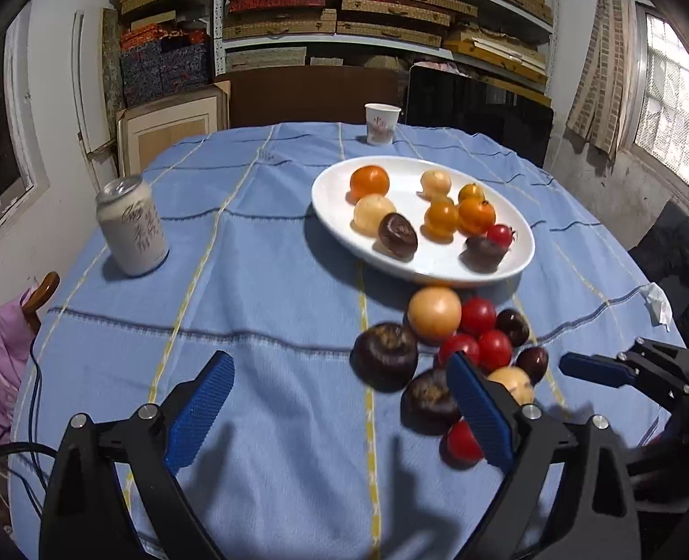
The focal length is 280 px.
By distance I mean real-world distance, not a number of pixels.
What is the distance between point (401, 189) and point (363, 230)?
127mm

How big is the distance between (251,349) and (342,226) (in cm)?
15.4

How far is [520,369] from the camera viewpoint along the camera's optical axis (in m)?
0.166

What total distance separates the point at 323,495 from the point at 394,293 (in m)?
0.166

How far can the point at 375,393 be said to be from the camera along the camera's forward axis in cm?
17.1

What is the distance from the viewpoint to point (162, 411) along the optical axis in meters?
0.067

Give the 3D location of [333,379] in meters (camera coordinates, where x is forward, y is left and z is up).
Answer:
(0.177, 0.007, -0.066)

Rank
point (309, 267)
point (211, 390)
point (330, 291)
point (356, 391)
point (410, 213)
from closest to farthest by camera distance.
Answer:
1. point (211, 390)
2. point (356, 391)
3. point (330, 291)
4. point (309, 267)
5. point (410, 213)

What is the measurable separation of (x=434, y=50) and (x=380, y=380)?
1.556m

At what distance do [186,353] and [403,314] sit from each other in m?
0.172

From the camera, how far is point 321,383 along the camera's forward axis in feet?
0.569

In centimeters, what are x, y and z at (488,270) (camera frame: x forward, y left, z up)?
(24.8, -14.1, 0.9)

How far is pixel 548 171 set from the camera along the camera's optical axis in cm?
138.5

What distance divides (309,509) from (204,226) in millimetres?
293

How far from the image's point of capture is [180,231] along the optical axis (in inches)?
11.14

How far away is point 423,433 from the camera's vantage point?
5.96 inches

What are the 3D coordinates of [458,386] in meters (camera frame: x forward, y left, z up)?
(0.099, -0.045, -0.043)

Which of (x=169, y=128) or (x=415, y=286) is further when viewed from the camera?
(x=169, y=128)

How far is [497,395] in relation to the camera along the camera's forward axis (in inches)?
3.03

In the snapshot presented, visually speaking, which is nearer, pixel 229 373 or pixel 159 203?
pixel 229 373

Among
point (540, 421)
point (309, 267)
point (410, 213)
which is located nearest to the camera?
point (540, 421)

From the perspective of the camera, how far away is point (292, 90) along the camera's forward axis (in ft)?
3.531

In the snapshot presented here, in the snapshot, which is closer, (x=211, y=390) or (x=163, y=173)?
(x=211, y=390)
